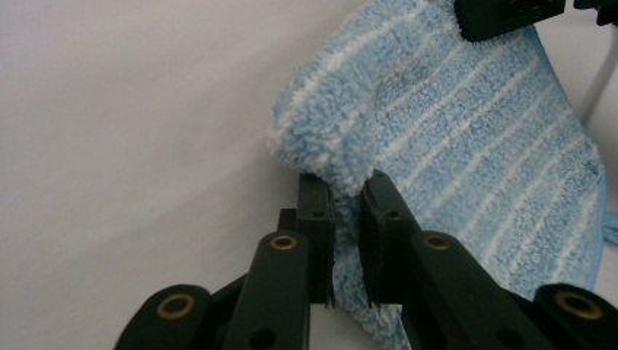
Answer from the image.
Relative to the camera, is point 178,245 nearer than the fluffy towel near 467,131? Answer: yes
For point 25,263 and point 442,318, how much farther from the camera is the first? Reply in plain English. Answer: 3.5 centimetres behind.
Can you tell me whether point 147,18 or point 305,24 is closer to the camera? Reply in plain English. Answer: Point 147,18 sits closer.
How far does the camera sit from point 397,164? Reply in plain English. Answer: 12.6 centimetres, roughly.
